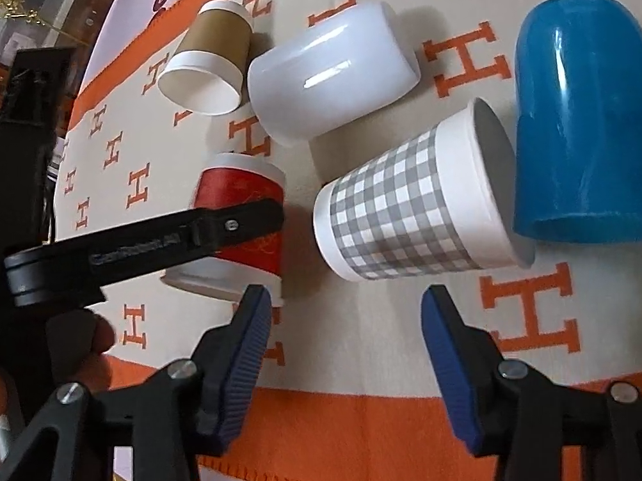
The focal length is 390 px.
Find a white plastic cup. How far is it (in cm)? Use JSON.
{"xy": [345, 68], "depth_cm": 20.1}
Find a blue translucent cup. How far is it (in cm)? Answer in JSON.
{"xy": [594, 154], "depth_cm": 11.4}
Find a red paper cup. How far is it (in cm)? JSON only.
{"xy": [235, 177], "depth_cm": 19.8}
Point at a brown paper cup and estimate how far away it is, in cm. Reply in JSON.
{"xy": [203, 79], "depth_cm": 29.1}
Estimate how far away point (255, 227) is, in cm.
17.8
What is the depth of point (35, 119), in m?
0.12
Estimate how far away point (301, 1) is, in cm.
31.4
